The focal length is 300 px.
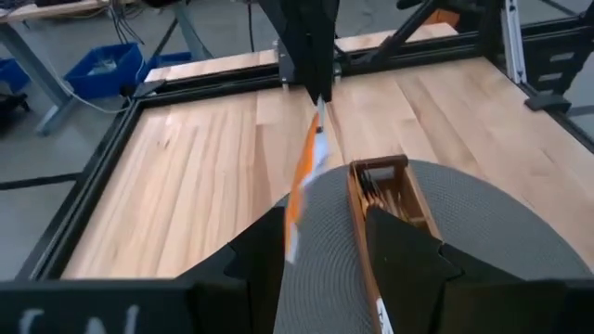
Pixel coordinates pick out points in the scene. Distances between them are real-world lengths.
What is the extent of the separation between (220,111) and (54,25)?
458.8cm

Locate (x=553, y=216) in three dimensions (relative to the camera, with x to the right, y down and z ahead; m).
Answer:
(0.301, 0.056, 0.352)

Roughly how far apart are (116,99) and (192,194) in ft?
8.14

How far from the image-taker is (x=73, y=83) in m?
2.39

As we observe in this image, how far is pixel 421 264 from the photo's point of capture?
0.221 ft

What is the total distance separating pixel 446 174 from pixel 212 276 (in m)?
0.42

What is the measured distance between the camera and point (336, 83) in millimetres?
614

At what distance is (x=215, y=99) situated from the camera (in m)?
0.63

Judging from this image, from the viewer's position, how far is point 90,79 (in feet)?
7.79

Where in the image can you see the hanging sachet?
[304,176]

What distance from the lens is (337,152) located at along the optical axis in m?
0.47

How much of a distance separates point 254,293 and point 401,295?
40 mm

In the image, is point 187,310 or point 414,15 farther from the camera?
point 414,15

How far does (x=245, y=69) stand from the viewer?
672 mm

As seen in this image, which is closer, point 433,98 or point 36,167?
point 433,98

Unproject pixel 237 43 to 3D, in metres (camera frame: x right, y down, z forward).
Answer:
(-0.609, -1.236, 2.919)

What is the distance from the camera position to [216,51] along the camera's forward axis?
111.96 inches

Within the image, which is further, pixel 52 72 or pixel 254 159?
pixel 52 72
